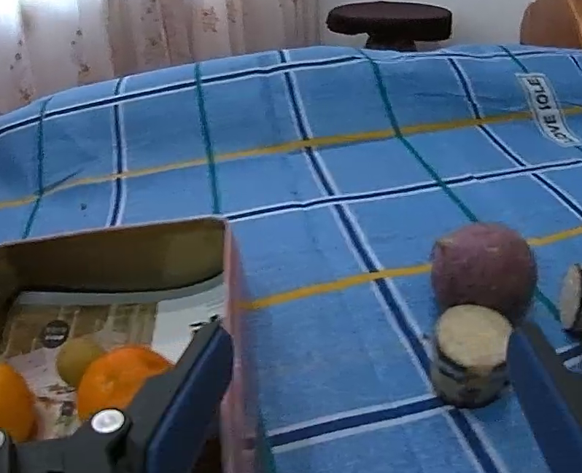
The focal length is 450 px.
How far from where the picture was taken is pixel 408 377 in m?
0.179

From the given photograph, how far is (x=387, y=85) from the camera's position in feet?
1.182

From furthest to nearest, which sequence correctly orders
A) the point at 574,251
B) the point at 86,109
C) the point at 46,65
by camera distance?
the point at 46,65, the point at 86,109, the point at 574,251

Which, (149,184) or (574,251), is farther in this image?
(149,184)

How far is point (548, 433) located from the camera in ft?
0.242

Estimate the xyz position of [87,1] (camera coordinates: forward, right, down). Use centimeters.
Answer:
(102.5, -59.3, -62.8)

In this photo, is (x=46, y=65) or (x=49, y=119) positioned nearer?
(x=49, y=119)

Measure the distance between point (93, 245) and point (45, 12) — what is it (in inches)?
42.07

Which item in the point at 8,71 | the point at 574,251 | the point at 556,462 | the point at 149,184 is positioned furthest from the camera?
the point at 8,71

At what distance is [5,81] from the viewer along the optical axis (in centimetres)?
85.7

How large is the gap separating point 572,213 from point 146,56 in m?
1.311

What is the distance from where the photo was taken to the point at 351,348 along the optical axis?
0.642 ft

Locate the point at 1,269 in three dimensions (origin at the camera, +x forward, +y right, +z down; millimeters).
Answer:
(214, -166, 20)

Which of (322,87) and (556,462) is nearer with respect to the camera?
(556,462)

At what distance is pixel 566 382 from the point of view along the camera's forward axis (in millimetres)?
76

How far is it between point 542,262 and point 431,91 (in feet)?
0.650

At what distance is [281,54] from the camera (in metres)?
0.380

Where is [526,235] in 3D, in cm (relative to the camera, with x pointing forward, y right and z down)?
(24.2, 14.1, 0.0)

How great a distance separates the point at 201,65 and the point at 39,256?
23.5cm

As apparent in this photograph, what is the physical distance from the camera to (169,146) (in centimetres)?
35.2

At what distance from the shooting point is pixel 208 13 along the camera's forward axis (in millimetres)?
1516

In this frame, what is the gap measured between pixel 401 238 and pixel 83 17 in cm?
116.6

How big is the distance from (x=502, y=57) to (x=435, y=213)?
0.738 ft
